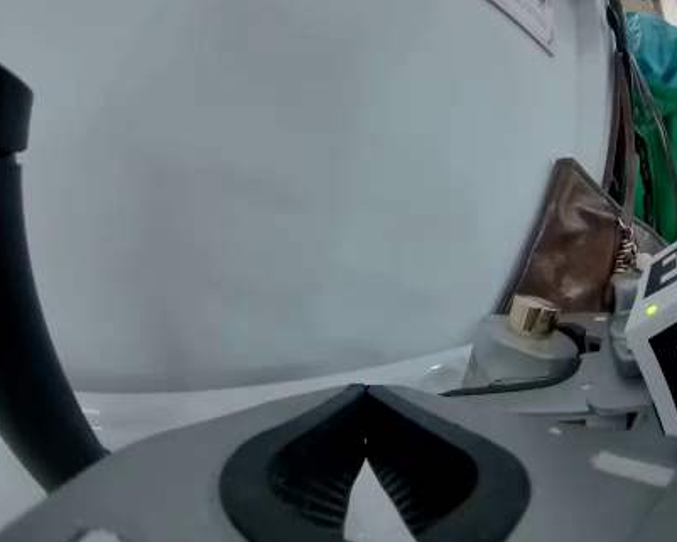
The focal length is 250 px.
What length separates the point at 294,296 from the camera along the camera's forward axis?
0.177 meters

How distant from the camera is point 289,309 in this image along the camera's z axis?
17.8 cm

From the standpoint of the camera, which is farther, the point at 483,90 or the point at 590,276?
the point at 590,276

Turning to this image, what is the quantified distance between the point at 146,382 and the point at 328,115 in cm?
22.0

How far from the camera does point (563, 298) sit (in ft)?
0.707

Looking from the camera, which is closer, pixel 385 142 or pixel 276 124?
pixel 276 124

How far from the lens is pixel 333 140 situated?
6.05 inches

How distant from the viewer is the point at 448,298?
0.230 metres

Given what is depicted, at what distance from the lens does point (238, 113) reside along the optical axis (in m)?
0.130

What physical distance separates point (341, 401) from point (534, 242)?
0.277 meters

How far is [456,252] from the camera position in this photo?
0.218 m

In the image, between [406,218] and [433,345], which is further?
[433,345]

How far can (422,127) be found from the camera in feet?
0.559

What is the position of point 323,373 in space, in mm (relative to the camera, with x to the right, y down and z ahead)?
(-13, 85, 203)

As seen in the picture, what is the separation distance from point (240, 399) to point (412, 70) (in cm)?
26.2

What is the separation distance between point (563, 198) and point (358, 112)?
10.02 inches

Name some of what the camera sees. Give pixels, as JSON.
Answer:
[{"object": "green cloth", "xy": [669, 124]}]

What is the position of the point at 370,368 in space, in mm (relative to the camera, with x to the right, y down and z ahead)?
(26, 80, 200)
